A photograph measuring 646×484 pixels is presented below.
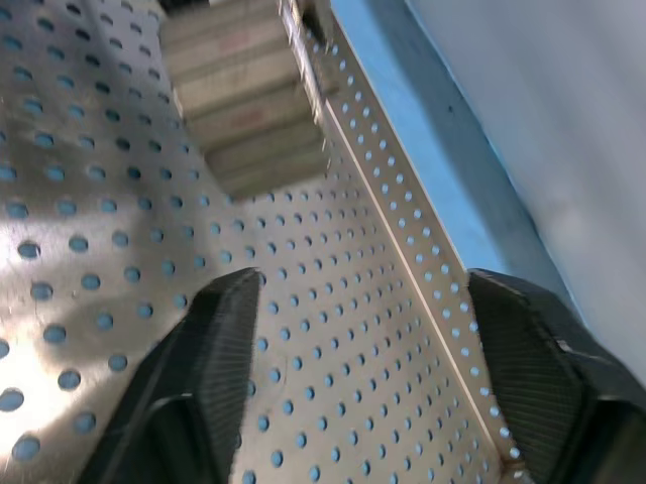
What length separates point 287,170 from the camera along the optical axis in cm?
11.9

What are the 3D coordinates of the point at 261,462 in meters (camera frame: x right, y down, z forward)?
(-0.023, 0.088, 0.158)

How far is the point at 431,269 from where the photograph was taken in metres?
0.291

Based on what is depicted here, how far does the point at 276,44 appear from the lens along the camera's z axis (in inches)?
3.87

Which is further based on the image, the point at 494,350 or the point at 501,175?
the point at 501,175

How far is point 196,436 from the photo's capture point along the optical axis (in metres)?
0.064

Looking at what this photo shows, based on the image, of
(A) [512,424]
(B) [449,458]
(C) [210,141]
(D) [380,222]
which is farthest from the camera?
(D) [380,222]

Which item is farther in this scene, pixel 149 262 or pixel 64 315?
pixel 149 262

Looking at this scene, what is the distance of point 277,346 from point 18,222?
0.114 meters

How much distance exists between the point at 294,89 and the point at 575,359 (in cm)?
8.3

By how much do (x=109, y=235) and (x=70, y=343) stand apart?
0.044 metres

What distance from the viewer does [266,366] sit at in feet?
0.589

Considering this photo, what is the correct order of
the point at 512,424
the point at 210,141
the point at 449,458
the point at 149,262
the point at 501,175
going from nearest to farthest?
the point at 512,424 → the point at 210,141 → the point at 149,262 → the point at 449,458 → the point at 501,175

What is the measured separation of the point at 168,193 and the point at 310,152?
9.6 cm

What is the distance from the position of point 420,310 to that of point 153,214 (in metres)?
0.194

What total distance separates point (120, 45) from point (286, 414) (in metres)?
0.199

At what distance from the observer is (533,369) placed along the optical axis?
0.073 meters

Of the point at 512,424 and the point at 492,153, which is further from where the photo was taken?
the point at 492,153

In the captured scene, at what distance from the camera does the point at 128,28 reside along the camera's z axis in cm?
21.0

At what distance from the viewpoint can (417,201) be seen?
296mm

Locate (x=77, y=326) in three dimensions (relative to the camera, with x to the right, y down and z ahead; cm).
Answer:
(-8.2, 2.8, 13.3)

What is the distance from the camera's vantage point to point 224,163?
115mm

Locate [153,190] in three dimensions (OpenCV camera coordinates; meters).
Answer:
(-0.074, -0.024, 0.178)
